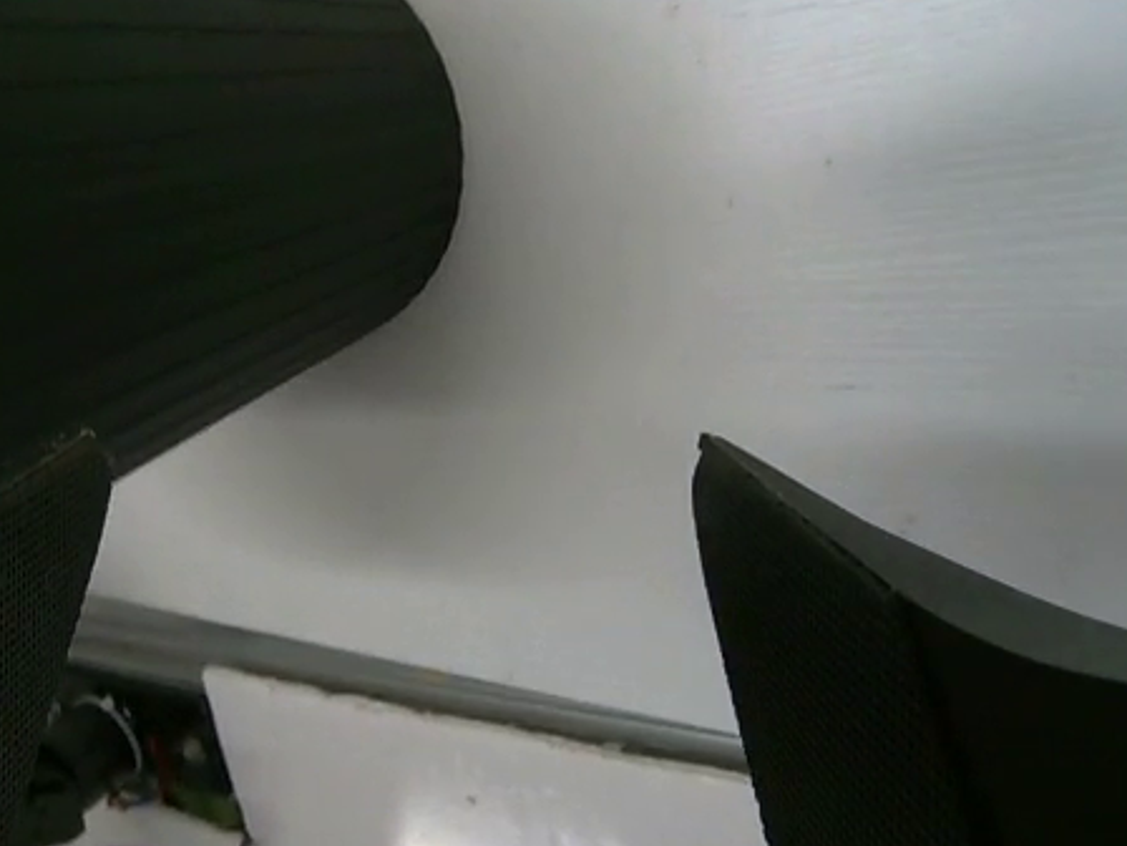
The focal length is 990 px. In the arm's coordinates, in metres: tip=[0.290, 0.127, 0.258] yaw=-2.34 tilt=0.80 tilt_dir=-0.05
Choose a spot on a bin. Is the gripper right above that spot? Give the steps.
Bin: at (114, 162)
Going straight down, the gripper lands at: (820, 211)
Error right in the picture ≈ -0.130 m
Error up in the picture ≈ 0.027 m
Picture right, in the arm's axes = (cos(yaw), sin(yaw)) = (cos(-2.34), sin(-2.34)) = (-0.696, -0.718)
Picture up, in the arm's axes = (-sin(yaw), cos(yaw)) = (0.718, -0.696)
Move = error right × picture right + error up × picture up = -0.130 × (-0.696, -0.718) + 0.027 × (0.718, -0.696) = (0.110, 0.075) m
Goal = tip + move = (0.290, 0.127) + (0.110, 0.075) = (0.400, 0.202) m
Length of the move = √(0.110² + 0.075²) = 0.133 m
Lined up (within 0.02 m)? 0.133 ≥ 0.02, so no
